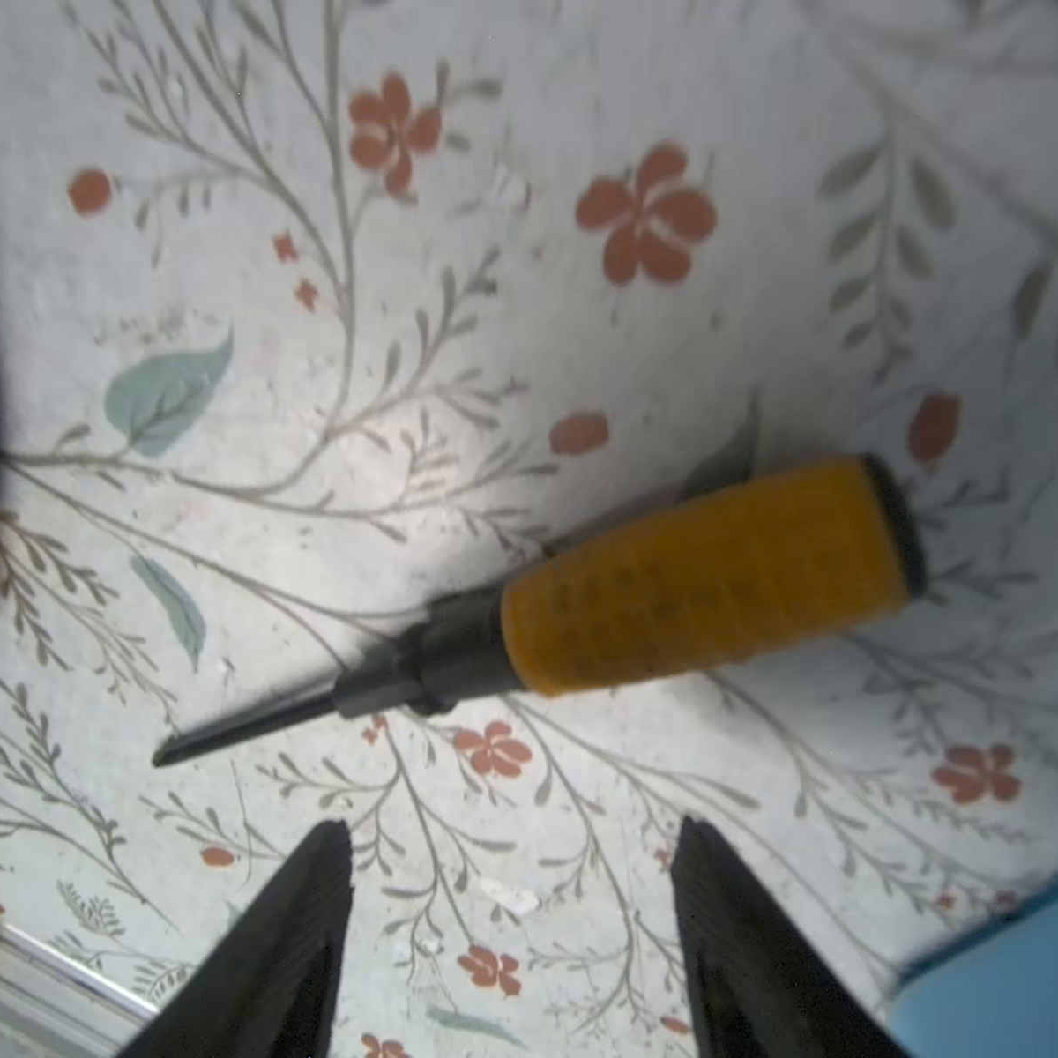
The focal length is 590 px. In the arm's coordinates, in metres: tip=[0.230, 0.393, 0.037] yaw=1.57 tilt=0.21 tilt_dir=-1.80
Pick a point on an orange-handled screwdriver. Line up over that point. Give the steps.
Orange-handled screwdriver: at (707, 587)
Where the gripper would land: (537, 727)
Offset right in the picture ≈ 0.026 m
Offset up in the picture ≈ 0.044 m
Picture right, in the arm's axes = (cos(yaw), sin(yaw)) = (cos(1.57), sin(1.57)) = (0.001, 1.000)
Picture up, in the arm's axes = (-sin(yaw), cos(yaw)) = (-1.000, 0.001)
Move = offset right · picture right + offset up · picture up = 0.026 · (0.001, 1.000) + 0.044 · (-1.000, 0.001) = (-0.044, 0.026) m
Target = tip + move = (0.230, 0.393) + (-0.044, 0.026) = (0.186, 0.419) m
Length of the move = √((-0.044)² + 0.026²) = 0.051 m
Lined up before the move (within 0.02 m)? 0.051 ≥ 0.02, so no
